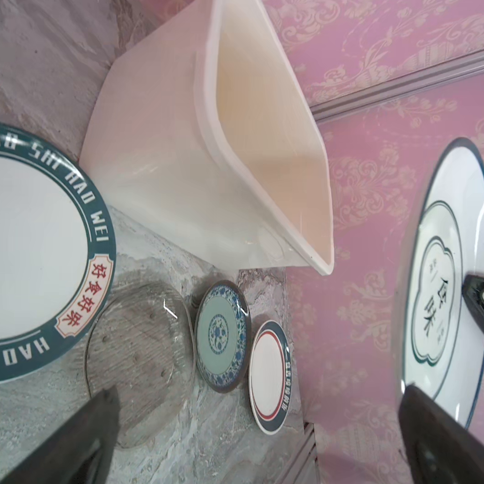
With respect to the fingertips, the plastic bin at (203, 154) shows up on the left side of the frame.
Gripper direction (vertical, image) to get closer to the plastic bin at (203, 154): up.
